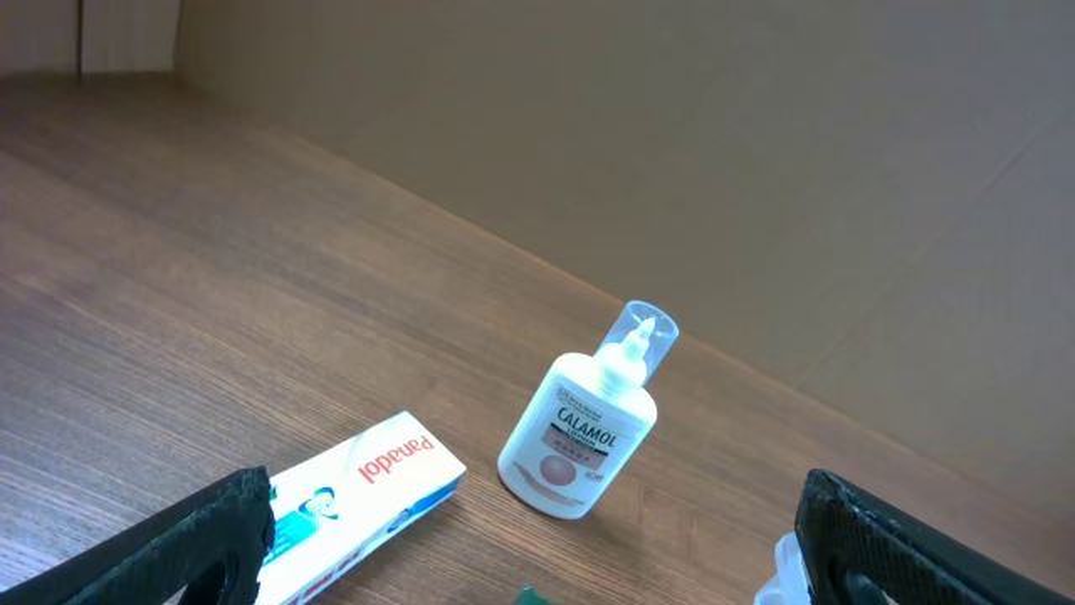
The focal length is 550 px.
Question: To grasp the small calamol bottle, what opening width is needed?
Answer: That'd be about 6.3 centimeters.

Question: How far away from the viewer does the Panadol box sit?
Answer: Around 25.1 centimeters.

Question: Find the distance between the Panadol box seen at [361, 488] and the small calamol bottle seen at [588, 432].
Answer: My estimate is 11.6 centimeters.

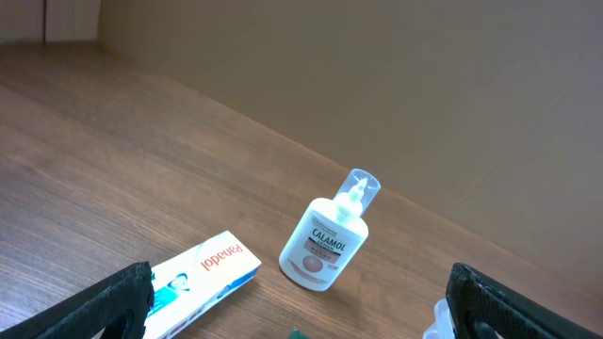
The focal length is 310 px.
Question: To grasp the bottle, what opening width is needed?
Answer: That'd be about 6.2 centimeters.

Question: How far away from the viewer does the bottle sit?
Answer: Around 28.9 centimeters.

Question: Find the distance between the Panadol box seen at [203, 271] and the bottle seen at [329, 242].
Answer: My estimate is 11.5 centimeters.

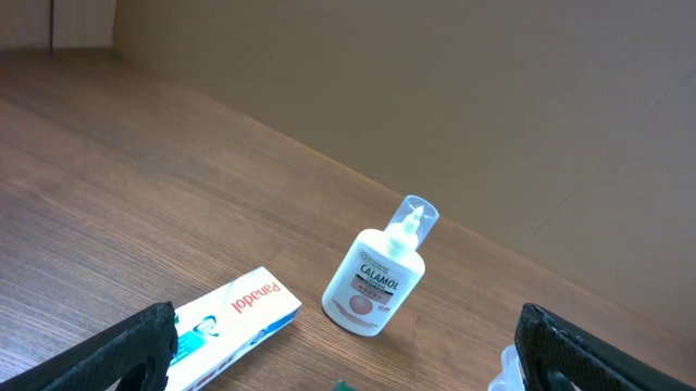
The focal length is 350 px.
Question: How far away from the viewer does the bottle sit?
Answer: Around 28.9 centimeters.

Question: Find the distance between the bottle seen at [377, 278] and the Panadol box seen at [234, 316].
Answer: My estimate is 11.4 centimeters.

